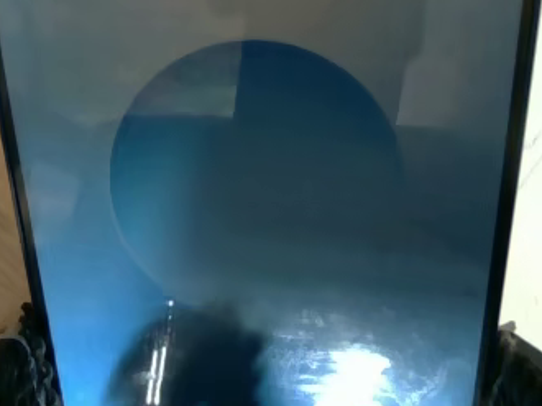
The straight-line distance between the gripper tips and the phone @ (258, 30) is 57 mm.
